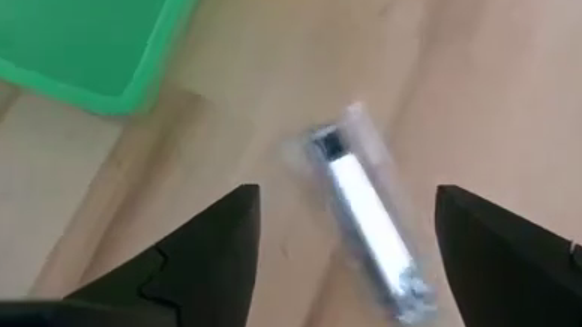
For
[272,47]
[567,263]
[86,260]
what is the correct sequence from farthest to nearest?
[272,47] > [86,260] > [567,263]

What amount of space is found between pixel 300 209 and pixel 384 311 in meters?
0.048

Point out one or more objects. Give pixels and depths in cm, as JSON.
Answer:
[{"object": "silver tube", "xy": [366, 225], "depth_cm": 17.9}]

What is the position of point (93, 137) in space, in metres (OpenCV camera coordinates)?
(-0.074, -0.010, 0.185)

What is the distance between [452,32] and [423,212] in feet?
0.261

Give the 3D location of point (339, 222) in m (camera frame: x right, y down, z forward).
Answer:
(0.019, 0.022, 0.186)

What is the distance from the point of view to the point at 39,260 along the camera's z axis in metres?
0.176

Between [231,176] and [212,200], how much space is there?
1.1cm

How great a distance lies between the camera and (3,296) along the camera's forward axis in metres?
0.173

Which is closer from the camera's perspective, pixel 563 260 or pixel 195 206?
pixel 563 260

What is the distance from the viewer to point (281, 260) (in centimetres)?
18.2

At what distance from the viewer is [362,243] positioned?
18.1 cm

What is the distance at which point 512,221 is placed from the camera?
84mm

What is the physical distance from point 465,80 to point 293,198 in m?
0.089

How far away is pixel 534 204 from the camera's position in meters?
0.194

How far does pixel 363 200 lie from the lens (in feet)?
0.596

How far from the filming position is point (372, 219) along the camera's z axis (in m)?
0.180

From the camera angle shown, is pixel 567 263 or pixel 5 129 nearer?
pixel 567 263
